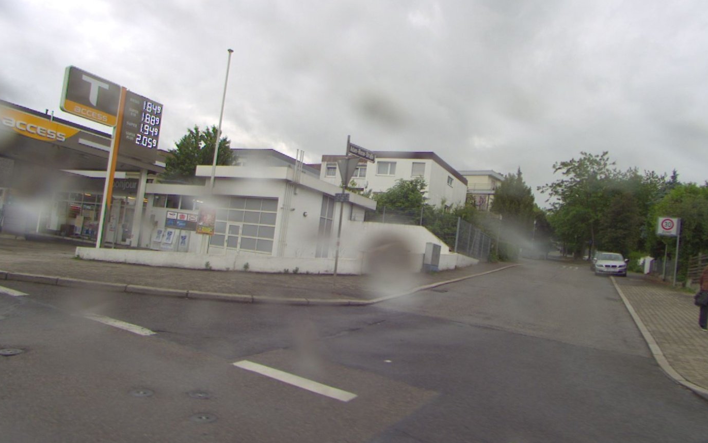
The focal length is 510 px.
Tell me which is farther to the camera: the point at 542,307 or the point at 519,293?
the point at 519,293

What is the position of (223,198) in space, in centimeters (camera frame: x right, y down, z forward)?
(-646, -107, 2507)

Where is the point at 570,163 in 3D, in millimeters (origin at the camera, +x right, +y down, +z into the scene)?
(24490, -6230, 58460)

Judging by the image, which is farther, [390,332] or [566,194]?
[566,194]

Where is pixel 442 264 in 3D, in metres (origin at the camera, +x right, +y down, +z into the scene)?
(3.88, 1.83, 22.44)

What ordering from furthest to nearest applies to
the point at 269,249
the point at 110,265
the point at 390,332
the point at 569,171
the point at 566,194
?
the point at 566,194
the point at 569,171
the point at 269,249
the point at 110,265
the point at 390,332

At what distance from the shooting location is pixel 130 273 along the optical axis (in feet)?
38.4

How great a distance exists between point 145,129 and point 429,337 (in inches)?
464

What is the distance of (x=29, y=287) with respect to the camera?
8738 millimetres

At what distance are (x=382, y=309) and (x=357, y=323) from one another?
6.80 feet

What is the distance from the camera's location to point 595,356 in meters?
8.39

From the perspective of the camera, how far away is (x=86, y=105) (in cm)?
1434

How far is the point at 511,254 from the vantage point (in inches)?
1521

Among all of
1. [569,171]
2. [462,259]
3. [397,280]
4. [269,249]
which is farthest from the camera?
[569,171]

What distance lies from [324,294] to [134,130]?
27.6 feet

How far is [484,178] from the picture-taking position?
249 ft

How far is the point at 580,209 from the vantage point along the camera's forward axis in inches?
2237

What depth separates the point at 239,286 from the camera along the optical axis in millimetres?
11111

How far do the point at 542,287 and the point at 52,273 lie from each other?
1656 cm

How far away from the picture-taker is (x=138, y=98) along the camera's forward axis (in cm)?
1568

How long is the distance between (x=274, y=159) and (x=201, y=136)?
11626 mm

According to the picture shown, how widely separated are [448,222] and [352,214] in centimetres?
851

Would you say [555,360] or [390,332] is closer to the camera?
[555,360]
